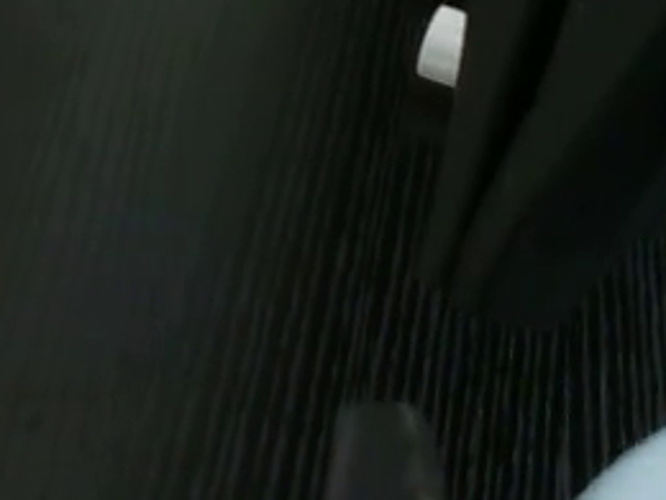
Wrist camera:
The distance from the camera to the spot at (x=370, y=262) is 36.5 cm.
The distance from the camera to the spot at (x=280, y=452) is 33.6 cm.
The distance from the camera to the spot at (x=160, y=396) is 33.8 cm.
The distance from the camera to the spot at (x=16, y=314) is 34.3 cm.
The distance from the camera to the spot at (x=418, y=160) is 38.1 cm.
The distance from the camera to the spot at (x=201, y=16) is 39.6 cm.
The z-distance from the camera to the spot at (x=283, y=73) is 39.0 cm.
